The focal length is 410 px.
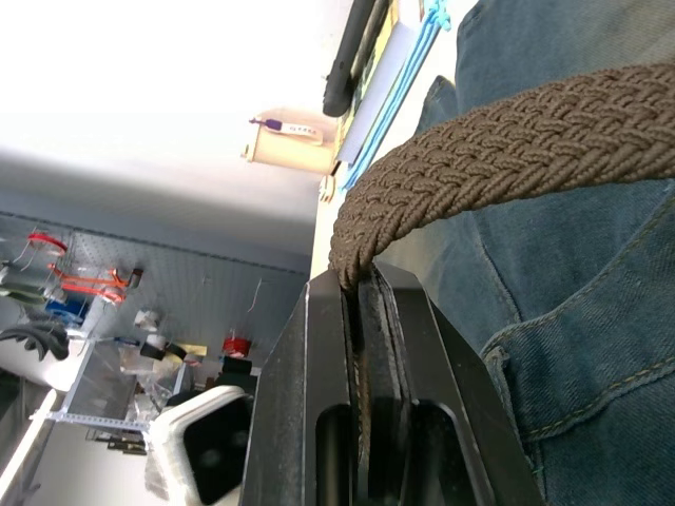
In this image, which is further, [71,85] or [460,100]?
[71,85]

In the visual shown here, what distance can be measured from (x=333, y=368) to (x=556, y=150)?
5.3cm

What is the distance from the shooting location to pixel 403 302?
74mm

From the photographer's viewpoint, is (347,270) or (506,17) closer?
(347,270)

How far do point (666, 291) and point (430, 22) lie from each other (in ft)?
1.248

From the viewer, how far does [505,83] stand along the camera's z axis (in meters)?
0.255

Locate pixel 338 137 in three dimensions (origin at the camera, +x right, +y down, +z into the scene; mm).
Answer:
(8, -179, 671)

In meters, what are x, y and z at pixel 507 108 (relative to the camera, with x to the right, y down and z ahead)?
(0.033, -0.026, 0.077)

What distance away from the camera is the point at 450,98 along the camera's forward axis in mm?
336

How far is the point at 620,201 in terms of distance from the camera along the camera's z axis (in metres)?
0.155

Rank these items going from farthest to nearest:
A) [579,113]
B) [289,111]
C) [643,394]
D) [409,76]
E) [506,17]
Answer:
[289,111] → [409,76] → [506,17] → [643,394] → [579,113]

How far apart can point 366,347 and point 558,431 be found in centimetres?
12.8

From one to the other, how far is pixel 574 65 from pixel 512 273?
107 mm

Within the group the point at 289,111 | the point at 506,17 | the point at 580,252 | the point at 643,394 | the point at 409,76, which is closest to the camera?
the point at 643,394

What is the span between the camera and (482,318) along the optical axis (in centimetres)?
23.6

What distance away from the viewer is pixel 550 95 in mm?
75

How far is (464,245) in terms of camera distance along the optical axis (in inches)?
10.82

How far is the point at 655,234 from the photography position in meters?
0.135

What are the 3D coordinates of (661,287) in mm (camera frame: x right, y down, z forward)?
(105, 13, 129)

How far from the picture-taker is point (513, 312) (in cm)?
20.8

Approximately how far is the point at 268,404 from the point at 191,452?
0.491 feet

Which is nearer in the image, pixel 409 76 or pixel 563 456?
pixel 563 456

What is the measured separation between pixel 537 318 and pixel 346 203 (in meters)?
0.133
